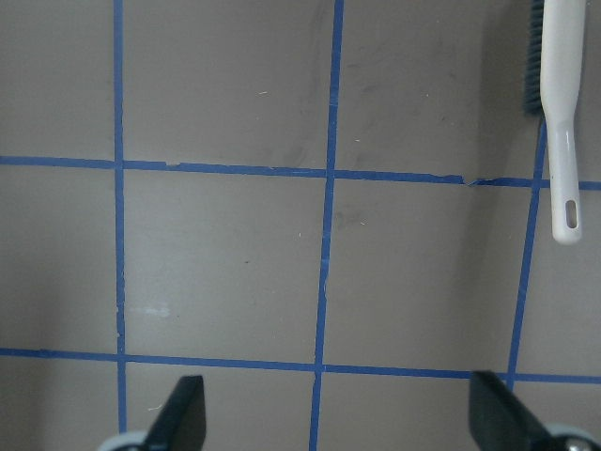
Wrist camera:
Operator: Are my finger tips less than 0.62 metres off from the white brush handle?
Robot: Yes
